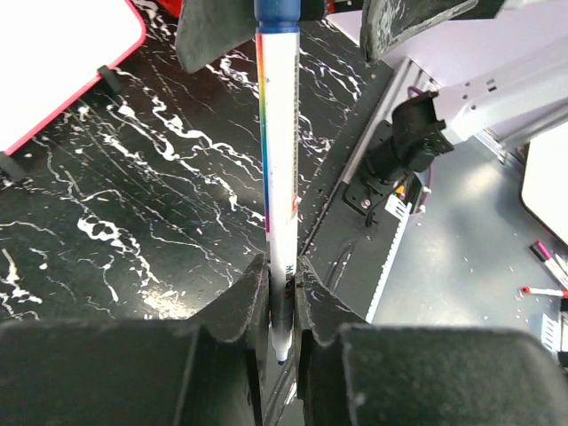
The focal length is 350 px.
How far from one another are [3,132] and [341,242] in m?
0.41

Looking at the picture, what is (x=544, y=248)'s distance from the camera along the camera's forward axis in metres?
0.69

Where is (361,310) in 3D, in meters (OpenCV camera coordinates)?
(0.106, 0.130, 0.479)

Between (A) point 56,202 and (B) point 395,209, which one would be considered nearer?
(A) point 56,202

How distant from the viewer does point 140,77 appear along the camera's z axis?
46.2 centimetres

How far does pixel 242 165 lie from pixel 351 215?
180 mm

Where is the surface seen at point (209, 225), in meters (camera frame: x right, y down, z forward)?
(-0.095, 0.012, 0.433)

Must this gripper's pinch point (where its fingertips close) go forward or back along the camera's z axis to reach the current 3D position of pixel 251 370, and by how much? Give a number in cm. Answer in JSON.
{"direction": "back", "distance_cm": 6.8}

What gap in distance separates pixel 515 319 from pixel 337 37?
1.999ft

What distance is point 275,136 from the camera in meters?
0.09

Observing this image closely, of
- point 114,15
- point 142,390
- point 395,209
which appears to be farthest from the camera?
point 395,209

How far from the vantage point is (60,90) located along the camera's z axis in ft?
1.23

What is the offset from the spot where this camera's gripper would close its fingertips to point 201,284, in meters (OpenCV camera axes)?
(-0.097, 0.061, 0.257)

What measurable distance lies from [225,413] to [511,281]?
0.71m

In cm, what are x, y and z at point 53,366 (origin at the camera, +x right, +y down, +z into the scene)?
(-2.1, 1.4, 3.1)

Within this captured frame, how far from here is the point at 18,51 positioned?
34.6 cm

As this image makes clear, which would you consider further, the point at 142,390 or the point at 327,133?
the point at 327,133

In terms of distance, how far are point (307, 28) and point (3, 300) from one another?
611mm

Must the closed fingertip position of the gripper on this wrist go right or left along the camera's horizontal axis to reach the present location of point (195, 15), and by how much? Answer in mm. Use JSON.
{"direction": "left", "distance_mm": 39}

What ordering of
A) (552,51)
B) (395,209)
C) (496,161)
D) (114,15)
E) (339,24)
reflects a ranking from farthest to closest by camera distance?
(496,161) → (339,24) → (395,209) → (114,15) → (552,51)

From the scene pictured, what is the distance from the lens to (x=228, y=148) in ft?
1.58

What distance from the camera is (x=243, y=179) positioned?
47.5cm

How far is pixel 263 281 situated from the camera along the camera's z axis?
11.5 cm

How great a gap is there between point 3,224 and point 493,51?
823 millimetres

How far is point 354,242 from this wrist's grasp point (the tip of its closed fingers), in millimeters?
378

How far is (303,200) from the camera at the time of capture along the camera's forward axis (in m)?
0.51

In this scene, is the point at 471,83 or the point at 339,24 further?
the point at 339,24
